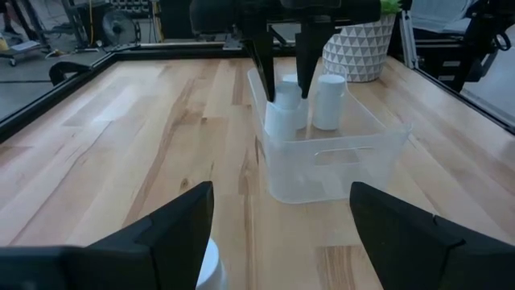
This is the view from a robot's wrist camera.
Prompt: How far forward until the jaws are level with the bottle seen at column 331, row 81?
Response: 27.5 cm

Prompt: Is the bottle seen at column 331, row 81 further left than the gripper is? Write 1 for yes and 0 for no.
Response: 0

